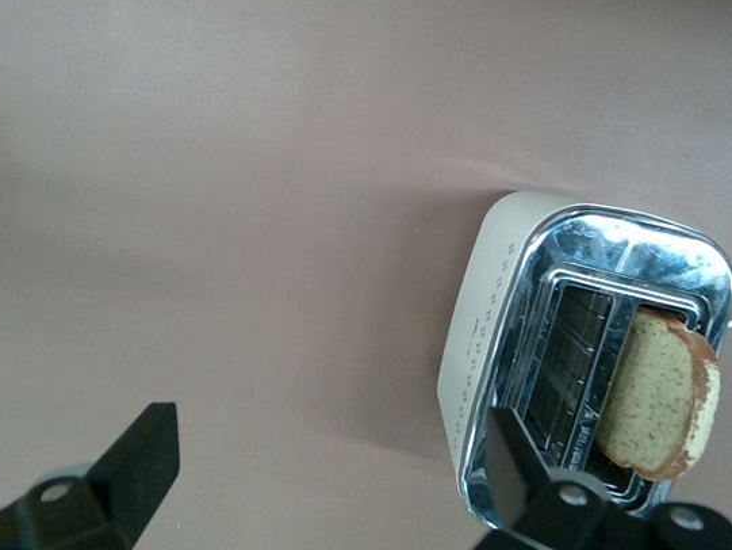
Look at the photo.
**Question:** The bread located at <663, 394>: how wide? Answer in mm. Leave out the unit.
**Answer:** 66

